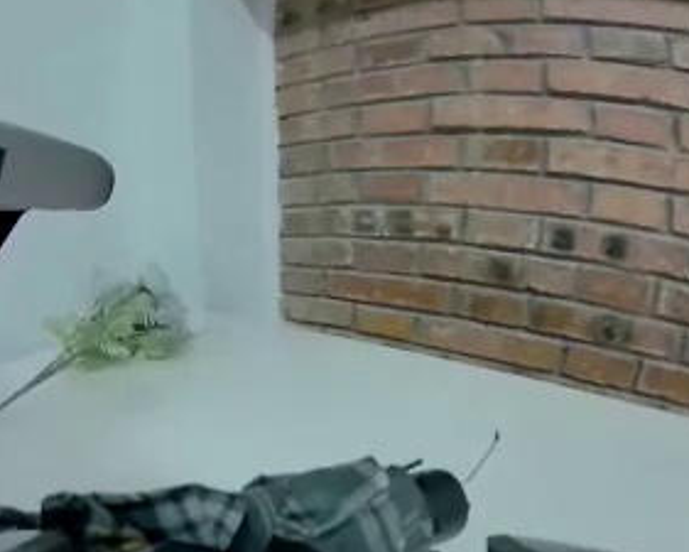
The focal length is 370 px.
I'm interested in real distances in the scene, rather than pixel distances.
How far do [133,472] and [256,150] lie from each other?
63.8 centimetres

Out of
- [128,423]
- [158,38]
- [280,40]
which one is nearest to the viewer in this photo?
[128,423]

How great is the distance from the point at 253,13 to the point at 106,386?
29.09 inches

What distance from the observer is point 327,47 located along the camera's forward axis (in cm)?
67.2

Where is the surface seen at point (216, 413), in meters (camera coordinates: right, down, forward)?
(-0.107, 0.115, 0.286)

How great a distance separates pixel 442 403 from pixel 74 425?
331 millimetres

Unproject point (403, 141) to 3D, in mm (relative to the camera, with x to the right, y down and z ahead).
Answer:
(101, -227, 639)

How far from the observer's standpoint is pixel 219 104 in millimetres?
624

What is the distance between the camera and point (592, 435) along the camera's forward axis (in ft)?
0.937

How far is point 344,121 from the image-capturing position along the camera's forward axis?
26.76 inches

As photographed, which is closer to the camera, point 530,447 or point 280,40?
point 530,447

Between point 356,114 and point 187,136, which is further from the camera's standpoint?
point 356,114

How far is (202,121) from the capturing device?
1.947 ft

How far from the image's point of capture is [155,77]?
592mm

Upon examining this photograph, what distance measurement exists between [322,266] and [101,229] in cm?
41.8

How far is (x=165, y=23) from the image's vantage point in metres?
0.568

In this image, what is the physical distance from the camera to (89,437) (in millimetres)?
227

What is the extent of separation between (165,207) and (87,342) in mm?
354

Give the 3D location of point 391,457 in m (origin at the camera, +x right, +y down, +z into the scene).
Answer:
(0.037, 0.127, 0.247)

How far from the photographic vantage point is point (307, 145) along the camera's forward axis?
0.718 metres

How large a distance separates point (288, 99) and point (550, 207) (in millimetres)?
505

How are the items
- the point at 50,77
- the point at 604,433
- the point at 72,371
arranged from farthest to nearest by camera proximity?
the point at 50,77 > the point at 72,371 > the point at 604,433

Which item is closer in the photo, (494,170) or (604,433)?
(604,433)
